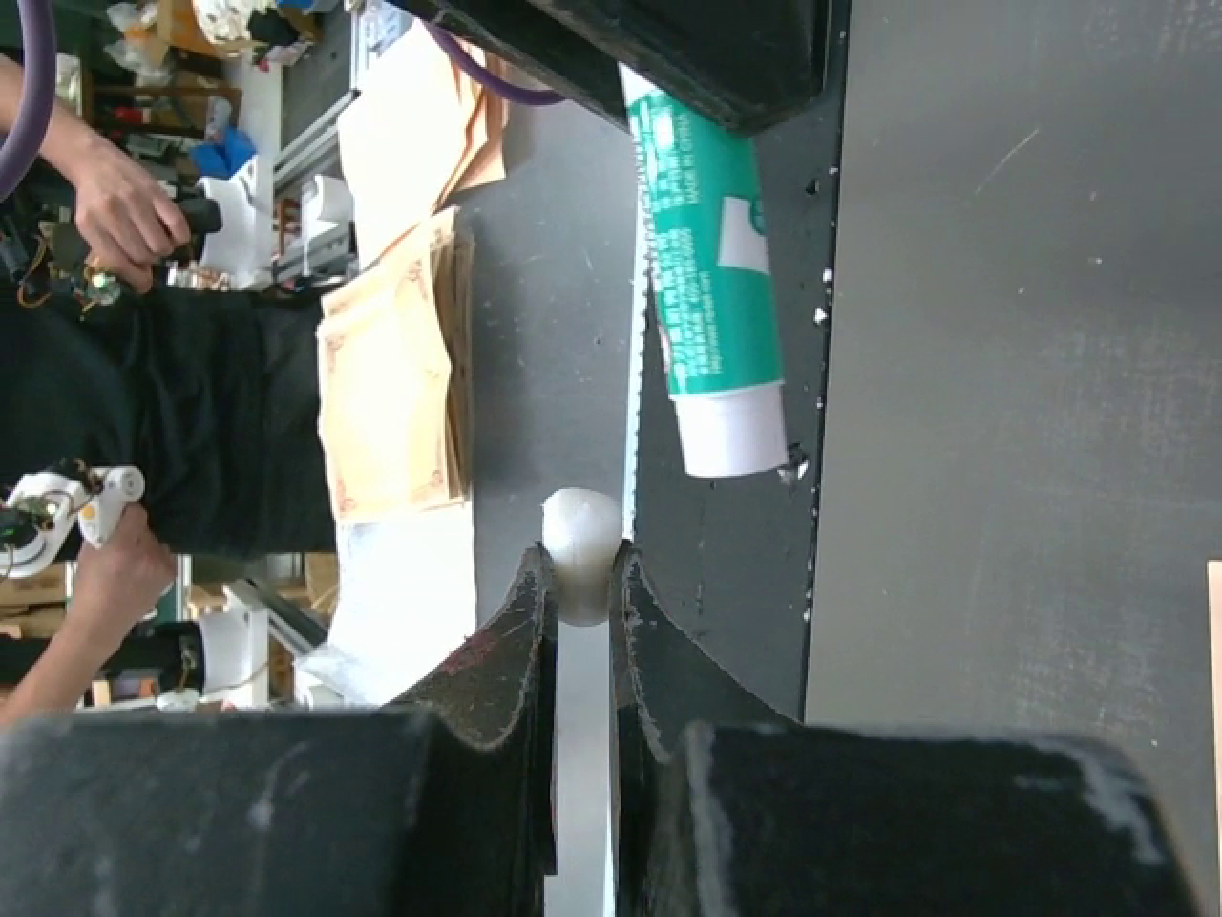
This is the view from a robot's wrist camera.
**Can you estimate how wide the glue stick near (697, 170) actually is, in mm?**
18 mm

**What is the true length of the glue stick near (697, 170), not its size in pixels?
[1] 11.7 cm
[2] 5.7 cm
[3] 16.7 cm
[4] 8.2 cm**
2

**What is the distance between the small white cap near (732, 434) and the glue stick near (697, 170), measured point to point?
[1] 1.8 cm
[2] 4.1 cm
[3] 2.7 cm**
2

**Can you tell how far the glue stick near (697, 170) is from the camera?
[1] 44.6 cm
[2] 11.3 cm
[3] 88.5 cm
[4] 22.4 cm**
2

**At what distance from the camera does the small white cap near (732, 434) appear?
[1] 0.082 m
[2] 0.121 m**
2

